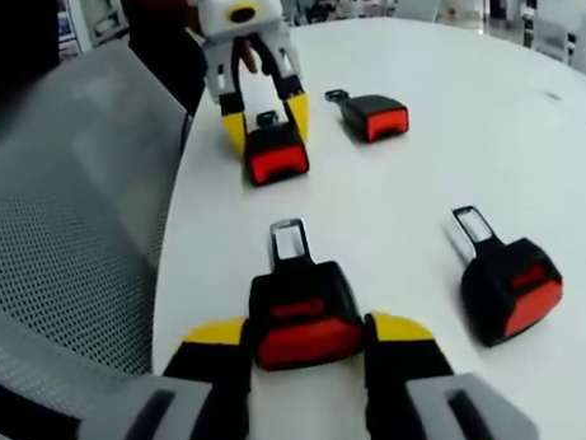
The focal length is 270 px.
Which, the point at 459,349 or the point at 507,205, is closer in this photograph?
the point at 459,349

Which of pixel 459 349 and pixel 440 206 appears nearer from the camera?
pixel 459 349

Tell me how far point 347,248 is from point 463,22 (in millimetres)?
6108

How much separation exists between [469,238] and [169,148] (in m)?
0.350

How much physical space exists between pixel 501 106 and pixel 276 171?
324 mm

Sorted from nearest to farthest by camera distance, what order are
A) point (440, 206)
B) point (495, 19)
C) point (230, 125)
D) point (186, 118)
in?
point (440, 206) → point (230, 125) → point (186, 118) → point (495, 19)

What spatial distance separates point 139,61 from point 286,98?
11.40 inches

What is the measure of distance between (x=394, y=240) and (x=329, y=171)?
8.9cm

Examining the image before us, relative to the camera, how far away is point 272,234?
17.7 cm

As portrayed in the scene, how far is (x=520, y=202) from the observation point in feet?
0.499

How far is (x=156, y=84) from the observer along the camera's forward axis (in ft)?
1.145

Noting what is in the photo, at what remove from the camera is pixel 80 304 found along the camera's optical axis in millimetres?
124

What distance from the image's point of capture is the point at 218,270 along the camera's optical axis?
0.561ft

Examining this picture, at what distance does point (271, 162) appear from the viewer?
0.699 ft

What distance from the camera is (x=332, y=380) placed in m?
0.110

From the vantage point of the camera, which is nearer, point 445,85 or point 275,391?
point 275,391

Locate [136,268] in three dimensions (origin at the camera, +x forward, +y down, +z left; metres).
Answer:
(0.195, 0.043, 0.130)

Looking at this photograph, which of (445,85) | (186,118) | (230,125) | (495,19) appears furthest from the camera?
(495,19)

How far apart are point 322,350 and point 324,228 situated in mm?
90

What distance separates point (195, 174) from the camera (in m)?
0.263

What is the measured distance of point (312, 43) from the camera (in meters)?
0.730

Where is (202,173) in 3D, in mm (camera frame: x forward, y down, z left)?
(261, -46, 93)

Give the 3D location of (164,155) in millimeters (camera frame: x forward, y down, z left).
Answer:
(311, -80, 166)
